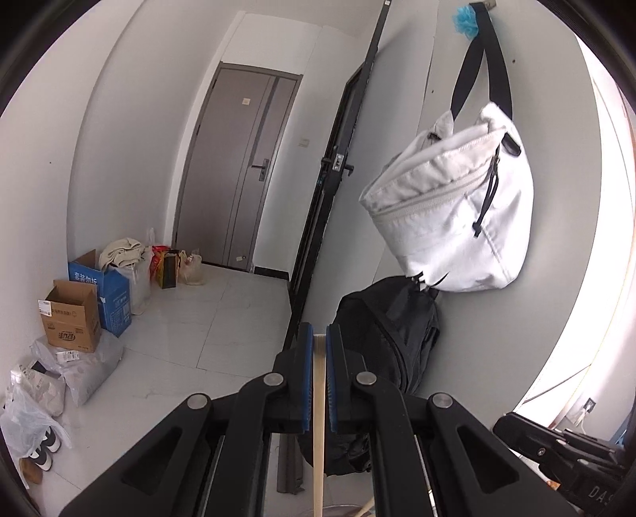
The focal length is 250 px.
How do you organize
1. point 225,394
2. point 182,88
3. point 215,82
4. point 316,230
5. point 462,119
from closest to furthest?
1. point 462,119
2. point 316,230
3. point 225,394
4. point 182,88
5. point 215,82

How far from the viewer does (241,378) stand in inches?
40.85

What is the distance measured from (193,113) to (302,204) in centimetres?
141.6

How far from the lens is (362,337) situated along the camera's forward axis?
15.63 inches

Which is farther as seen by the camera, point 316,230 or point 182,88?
point 182,88

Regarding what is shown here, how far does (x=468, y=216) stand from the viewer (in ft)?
0.75

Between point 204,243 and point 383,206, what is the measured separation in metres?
2.31

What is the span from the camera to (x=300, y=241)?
2.20 metres

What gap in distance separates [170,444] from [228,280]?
211.4cm

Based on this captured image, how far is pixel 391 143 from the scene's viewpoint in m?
0.73

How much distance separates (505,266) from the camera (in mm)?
241

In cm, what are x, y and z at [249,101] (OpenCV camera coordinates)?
(-64.1, -160.0, 183.8)

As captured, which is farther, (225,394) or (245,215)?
(245,215)

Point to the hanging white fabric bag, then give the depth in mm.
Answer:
(457,207), 216 mm

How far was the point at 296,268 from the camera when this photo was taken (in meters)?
2.23

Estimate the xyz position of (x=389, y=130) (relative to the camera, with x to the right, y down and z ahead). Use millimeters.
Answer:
(260, -512, 754)

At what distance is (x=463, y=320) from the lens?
13.55 inches
